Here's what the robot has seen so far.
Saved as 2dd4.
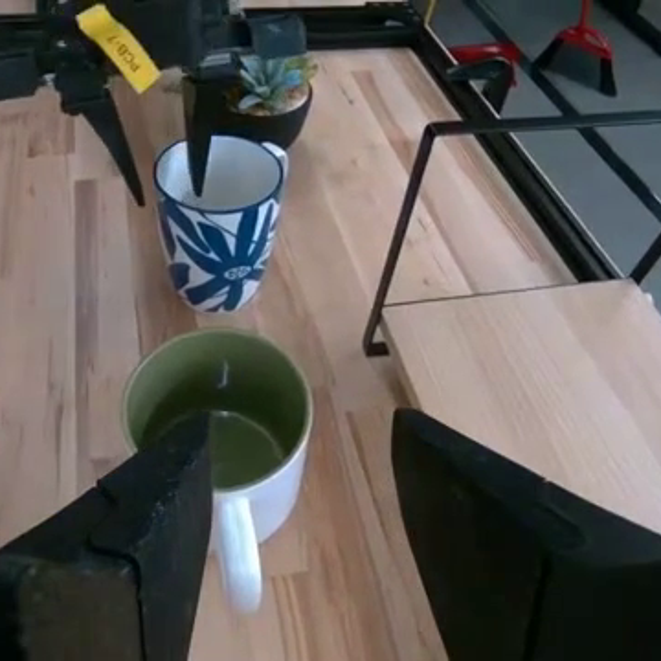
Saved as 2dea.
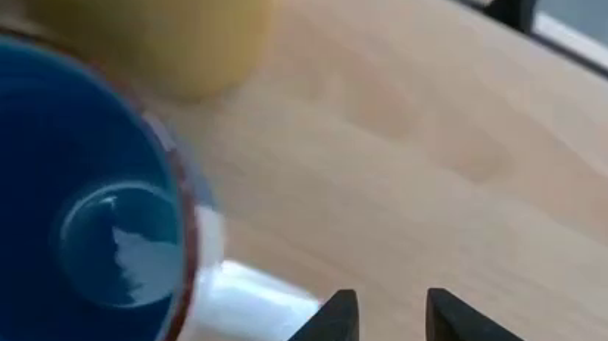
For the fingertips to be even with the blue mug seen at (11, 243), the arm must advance 5.8 cm.
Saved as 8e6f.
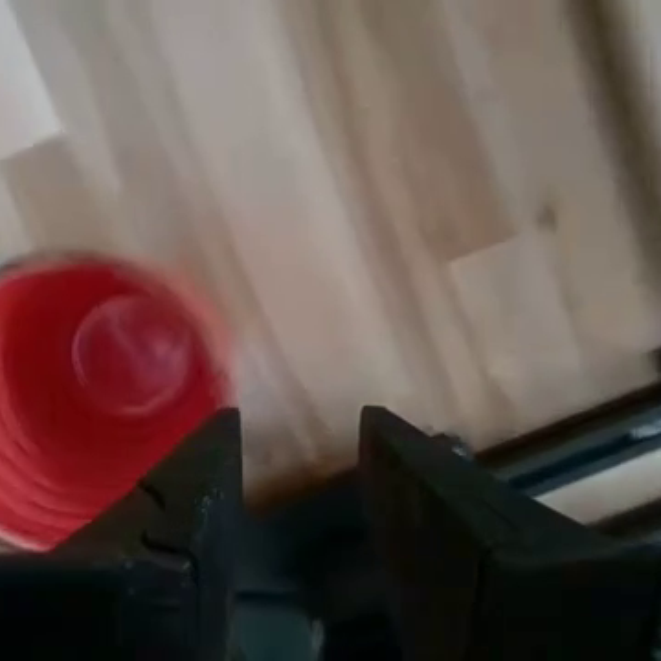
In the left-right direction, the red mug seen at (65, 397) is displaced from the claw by 8.5 cm to the left.
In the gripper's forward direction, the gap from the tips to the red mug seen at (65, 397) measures 11.9 cm.
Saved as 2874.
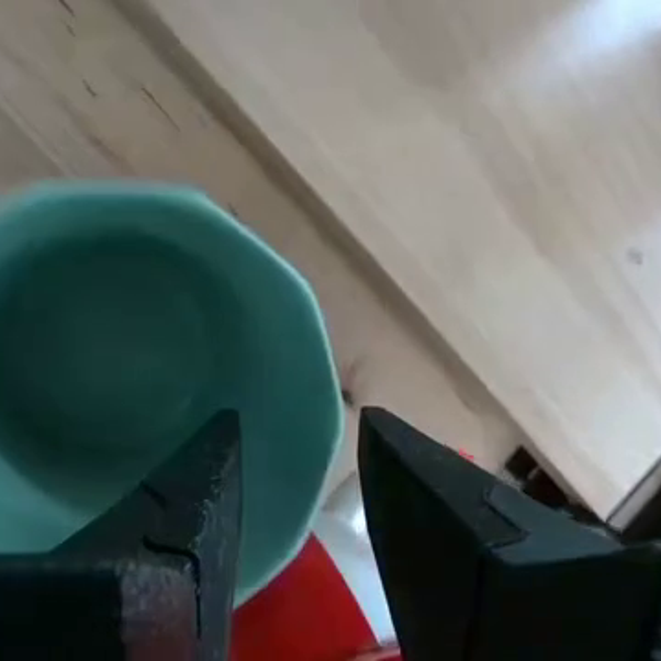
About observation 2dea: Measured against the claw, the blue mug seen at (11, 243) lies left.
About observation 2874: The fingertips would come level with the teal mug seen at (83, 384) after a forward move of 5.7 cm.
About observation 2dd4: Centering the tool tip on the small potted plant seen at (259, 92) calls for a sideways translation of 0.4 cm to the left.
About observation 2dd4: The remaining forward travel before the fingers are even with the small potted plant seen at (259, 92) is 44.0 cm.
